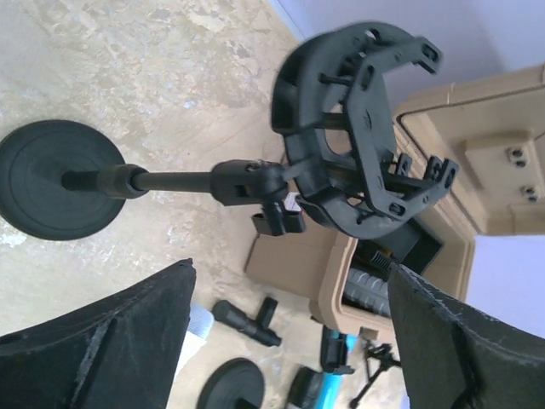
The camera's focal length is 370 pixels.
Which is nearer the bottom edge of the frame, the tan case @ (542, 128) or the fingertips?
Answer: the fingertips
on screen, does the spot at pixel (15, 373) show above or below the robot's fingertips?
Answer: below
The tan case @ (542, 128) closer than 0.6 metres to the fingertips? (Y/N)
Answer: Y
